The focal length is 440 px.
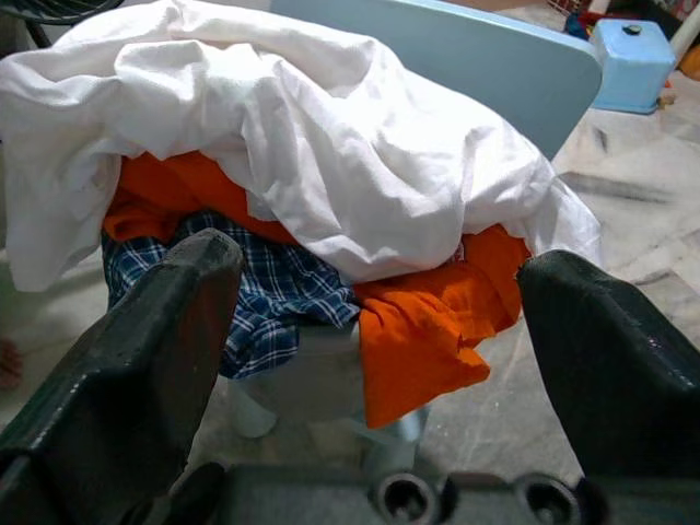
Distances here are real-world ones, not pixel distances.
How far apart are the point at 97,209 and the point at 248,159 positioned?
0.365ft

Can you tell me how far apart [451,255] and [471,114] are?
4.08 inches

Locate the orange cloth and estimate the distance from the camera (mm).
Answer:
(426, 318), 281 mm

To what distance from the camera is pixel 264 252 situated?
0.341 meters

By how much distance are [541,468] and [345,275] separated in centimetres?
66.7

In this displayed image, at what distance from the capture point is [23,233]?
29.7 cm

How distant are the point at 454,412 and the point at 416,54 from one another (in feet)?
2.070

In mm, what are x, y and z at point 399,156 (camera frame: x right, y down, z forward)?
(35, -70, 297)

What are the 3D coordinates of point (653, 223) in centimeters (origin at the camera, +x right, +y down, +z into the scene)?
(77.4, -9.6, 111.3)

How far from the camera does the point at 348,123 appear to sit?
313mm

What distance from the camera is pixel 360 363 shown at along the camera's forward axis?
323 mm

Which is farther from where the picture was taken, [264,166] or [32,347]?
[32,347]

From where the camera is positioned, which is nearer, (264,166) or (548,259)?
(548,259)

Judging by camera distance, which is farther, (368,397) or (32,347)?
(32,347)

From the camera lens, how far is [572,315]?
79 mm

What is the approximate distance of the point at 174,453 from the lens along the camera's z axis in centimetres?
7.1

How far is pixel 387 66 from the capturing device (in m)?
0.338

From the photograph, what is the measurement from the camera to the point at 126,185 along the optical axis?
12.41 inches
